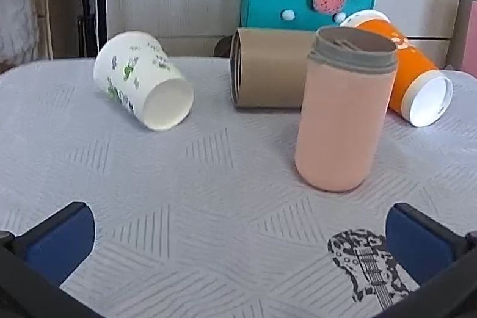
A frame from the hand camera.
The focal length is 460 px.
Should a gripper that must stay clear of the tan cylindrical cup at (x=268, y=60) avoid moving right from the pink cup at (x=350, y=77), as seen by the camera?
No.
Imagine a barrier running down the left edge of the frame. Which would be nearer to it sideways, the white leaf-print paper cup at (x=132, y=69) or the orange paper cup at (x=421, y=91)?
The white leaf-print paper cup.
If the camera panned right, would the orange paper cup at (x=421, y=91)'s distance from the centre of the view grow?
No.
To slide the white leaf-print paper cup at (x=132, y=69) toward the tan cylindrical cup at (x=268, y=60), which way do I push it, right or left, from the camera's view?
Right.
In photo terms, if a rope tied to the pink cup at (x=350, y=77) is pulled rightwards, does the pink cup at (x=350, y=77) move toward the centre or away from the centre?
Away from the centre.
